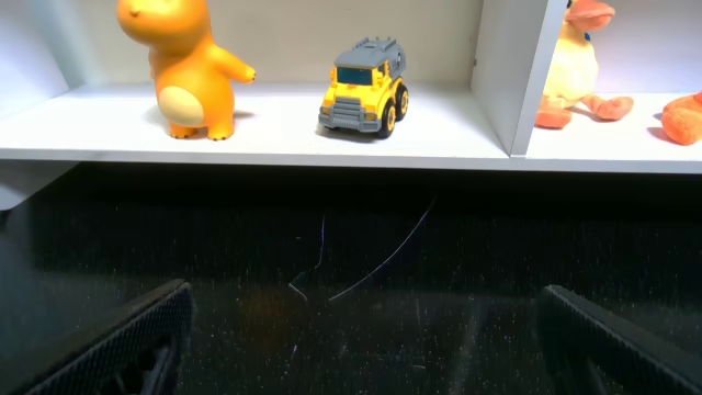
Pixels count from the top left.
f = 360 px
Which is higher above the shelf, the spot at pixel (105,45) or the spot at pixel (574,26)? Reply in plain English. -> The one that's higher is the spot at pixel (574,26).
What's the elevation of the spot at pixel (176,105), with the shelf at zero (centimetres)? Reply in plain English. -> The spot at pixel (176,105) is 3.8 cm above the shelf.
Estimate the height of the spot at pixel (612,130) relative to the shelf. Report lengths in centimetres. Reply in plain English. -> Relative to the shelf, the height of the spot at pixel (612,130) is 0.0 cm.
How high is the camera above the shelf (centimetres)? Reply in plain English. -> The lens's height over the shelf is 14.5 cm.
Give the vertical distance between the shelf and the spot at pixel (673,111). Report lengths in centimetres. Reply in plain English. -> Measured up from the shelf, the spot at pixel (673,111) is at 2.6 cm.
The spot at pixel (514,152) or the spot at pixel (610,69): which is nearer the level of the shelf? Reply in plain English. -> Of the spot at pixel (514,152) and the spot at pixel (610,69), the spot at pixel (514,152) is lower.
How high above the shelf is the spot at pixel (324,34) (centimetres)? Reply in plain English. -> Relative to the shelf, the height of the spot at pixel (324,34) is 5.6 cm.
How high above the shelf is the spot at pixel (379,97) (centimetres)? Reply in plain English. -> Relative to the shelf, the height of the spot at pixel (379,97) is 4.1 cm.
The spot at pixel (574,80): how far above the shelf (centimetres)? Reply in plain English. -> Relative to the shelf, the height of the spot at pixel (574,80) is 3.7 cm.
